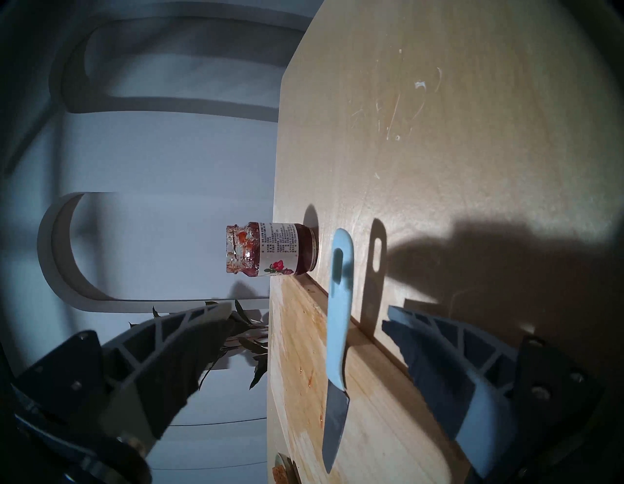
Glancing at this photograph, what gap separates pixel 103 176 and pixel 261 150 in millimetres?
998

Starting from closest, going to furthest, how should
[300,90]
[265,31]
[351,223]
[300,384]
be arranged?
[351,223], [300,384], [300,90], [265,31]

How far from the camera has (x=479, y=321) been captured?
8.0 centimetres

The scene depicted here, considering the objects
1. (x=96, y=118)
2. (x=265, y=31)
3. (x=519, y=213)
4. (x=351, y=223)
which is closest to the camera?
(x=519, y=213)

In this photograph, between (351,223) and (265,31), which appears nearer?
(351,223)

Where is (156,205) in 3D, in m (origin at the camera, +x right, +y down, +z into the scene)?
(-1.055, -0.257, 1.555)

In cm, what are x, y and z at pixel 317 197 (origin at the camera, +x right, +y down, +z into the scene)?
(1.0, -4.6, 24.7)

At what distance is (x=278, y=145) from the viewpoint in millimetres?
459

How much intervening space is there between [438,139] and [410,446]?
0.135 m

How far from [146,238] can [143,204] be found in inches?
9.51

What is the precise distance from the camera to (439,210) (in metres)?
0.101

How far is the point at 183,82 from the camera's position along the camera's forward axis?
144.9 centimetres

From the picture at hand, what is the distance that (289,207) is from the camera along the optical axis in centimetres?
37.0

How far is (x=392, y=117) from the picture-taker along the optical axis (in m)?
0.132

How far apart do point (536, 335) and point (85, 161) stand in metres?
1.916

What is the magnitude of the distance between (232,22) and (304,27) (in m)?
0.526

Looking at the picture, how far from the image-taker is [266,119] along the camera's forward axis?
1653 millimetres

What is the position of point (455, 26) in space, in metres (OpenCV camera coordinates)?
(0.065, -0.096, 0.082)

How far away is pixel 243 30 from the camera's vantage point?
58.08 inches

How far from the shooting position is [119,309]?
57.94 inches

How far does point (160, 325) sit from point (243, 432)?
2.607m

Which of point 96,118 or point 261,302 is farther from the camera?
point 261,302

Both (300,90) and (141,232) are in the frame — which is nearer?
(300,90)
